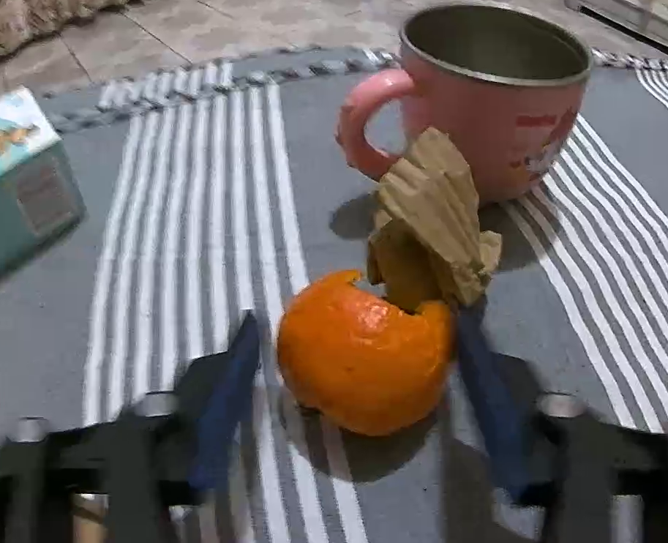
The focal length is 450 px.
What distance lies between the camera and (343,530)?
0.371 feet

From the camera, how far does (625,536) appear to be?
0.102 m

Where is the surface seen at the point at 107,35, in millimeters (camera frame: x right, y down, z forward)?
(-944, -922, 1492)

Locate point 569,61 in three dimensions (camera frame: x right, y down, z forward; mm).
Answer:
(97, -83, 152)

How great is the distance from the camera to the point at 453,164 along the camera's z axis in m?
0.124

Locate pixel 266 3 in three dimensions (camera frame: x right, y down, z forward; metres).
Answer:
(-0.290, -1.084, 1.601)

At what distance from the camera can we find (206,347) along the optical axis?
0.149 m

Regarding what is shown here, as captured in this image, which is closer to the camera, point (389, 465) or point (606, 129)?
point (389, 465)

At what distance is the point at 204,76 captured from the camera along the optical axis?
25.6 cm

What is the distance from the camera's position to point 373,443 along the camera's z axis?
0.424ft

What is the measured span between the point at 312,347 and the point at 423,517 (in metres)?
0.062

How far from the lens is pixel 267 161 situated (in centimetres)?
20.8

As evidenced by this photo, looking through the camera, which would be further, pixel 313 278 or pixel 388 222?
pixel 313 278

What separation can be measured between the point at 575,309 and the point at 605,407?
0.136 ft

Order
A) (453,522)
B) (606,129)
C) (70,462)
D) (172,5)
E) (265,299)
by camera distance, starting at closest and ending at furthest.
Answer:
1. (70,462)
2. (453,522)
3. (265,299)
4. (606,129)
5. (172,5)

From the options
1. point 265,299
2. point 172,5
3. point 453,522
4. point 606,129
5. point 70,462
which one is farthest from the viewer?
point 172,5

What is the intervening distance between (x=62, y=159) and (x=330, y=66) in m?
0.165

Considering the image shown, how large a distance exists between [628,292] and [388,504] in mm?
126

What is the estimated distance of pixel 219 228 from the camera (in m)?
0.183

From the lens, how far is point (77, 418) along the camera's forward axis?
0.130 metres

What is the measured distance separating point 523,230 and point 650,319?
0.068m

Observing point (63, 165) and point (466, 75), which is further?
point (63, 165)

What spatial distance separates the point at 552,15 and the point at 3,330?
2.135 meters
